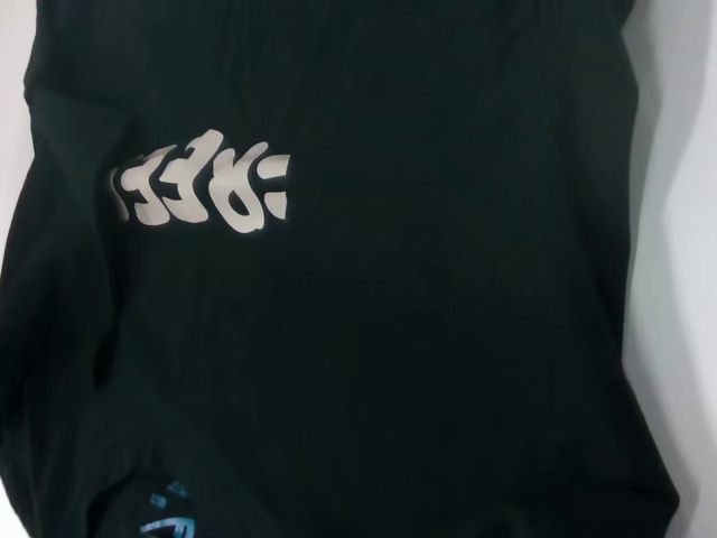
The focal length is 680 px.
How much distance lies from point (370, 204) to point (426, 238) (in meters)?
0.032

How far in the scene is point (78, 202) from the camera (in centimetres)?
40.0

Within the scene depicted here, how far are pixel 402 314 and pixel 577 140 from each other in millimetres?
84

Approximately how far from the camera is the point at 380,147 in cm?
26.4

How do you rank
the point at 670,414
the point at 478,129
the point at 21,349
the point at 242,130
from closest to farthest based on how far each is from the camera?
the point at 670,414
the point at 478,129
the point at 242,130
the point at 21,349

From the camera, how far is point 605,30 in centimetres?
20.7

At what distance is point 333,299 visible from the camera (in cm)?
27.1

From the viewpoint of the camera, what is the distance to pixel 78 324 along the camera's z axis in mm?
410

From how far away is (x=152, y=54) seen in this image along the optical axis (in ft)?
1.304

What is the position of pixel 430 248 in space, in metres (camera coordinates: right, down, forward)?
(0.023, -0.008, 0.241)

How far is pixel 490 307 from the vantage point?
0.223 metres

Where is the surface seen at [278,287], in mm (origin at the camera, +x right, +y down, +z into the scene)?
(-38, 7, 296)

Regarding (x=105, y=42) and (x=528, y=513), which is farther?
(x=105, y=42)

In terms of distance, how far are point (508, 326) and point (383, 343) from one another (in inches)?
2.03

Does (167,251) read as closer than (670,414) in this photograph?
No

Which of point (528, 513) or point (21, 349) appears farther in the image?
point (21, 349)

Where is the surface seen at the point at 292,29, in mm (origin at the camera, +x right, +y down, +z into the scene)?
(-33, -111, 315)

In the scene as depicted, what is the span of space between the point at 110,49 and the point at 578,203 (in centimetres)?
33.9

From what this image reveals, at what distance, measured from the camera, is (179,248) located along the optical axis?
1.162 ft

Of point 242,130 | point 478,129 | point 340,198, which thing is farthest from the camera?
point 242,130

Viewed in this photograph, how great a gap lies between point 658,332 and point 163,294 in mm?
250

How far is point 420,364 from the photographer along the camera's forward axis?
238mm

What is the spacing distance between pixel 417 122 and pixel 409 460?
0.400 ft
